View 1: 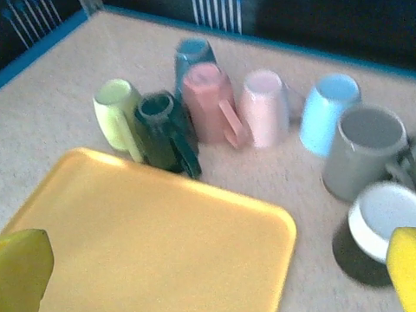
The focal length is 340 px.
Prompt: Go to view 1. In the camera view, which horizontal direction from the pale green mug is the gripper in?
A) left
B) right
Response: B

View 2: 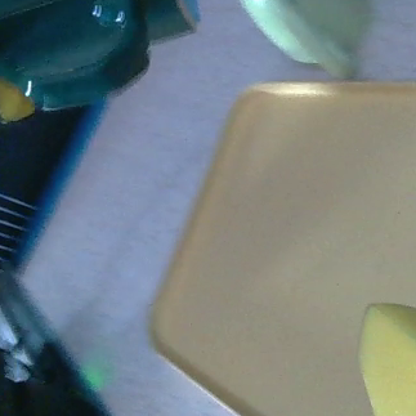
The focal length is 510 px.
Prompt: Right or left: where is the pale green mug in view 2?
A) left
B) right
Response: B

